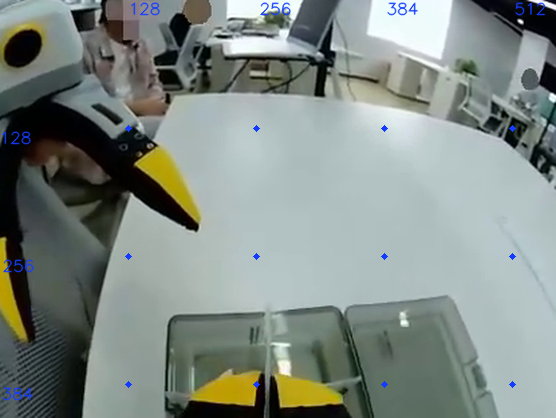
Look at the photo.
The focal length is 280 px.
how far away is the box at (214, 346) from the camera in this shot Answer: approx. 186 millimetres
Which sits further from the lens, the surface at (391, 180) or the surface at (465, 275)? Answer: the surface at (391, 180)
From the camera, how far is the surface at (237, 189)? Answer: approx. 352 millimetres
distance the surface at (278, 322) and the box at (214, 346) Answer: approx. 53 millimetres
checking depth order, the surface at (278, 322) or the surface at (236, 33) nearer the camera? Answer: the surface at (278, 322)
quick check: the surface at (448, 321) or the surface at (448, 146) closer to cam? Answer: the surface at (448, 321)
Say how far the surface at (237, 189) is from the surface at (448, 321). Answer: approx. 276 millimetres
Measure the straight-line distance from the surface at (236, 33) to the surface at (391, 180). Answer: approx. 2713 millimetres
